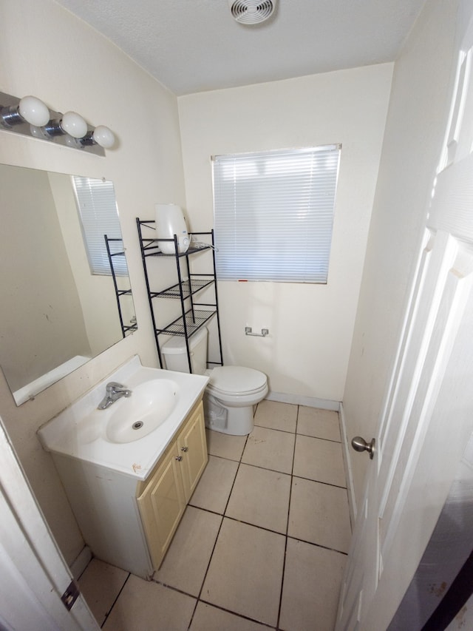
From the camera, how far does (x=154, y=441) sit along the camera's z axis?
1036 mm

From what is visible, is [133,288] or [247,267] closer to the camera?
[133,288]

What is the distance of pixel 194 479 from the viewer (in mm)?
1492

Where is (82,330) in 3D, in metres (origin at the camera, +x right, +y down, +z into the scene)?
(-0.71, 0.07, 1.15)

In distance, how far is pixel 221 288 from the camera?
6.84 feet

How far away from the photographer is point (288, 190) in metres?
1.75

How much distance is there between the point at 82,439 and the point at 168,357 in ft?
2.38

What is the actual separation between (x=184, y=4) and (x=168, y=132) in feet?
2.31

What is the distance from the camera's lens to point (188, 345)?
1.67 m

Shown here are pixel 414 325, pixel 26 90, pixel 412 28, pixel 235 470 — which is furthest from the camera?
pixel 235 470

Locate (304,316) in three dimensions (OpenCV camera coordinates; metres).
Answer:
(0.54, 0.01, 2.00)

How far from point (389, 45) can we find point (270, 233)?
3.57ft

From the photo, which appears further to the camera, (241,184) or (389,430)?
(241,184)

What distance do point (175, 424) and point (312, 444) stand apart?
4.09 ft

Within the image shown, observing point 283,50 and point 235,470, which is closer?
point 283,50

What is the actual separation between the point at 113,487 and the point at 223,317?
1408 millimetres

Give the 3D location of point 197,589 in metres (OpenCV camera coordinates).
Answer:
(-0.18, 1.28, 1.16)

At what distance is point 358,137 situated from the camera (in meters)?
1.53

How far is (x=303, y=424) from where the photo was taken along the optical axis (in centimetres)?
208

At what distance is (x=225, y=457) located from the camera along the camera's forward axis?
1797 millimetres

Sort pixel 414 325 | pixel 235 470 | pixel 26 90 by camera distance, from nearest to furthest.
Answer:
pixel 414 325 < pixel 26 90 < pixel 235 470

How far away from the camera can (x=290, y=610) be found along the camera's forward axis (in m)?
1.10

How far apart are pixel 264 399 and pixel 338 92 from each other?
2.33 m
